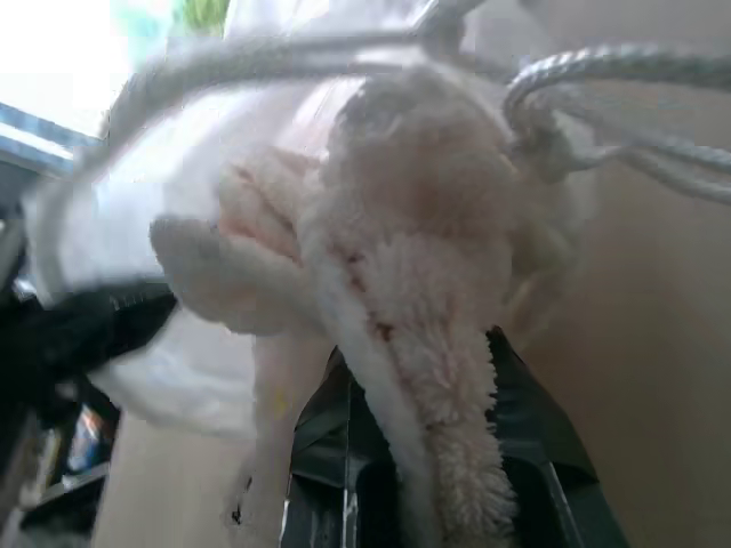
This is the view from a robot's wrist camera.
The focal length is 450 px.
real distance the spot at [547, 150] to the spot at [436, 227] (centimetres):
2.5
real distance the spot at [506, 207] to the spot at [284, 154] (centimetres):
3.8
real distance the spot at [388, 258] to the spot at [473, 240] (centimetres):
1.5
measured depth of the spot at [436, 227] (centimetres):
6.7
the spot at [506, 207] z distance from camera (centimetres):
7.1
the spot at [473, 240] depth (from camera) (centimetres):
6.8
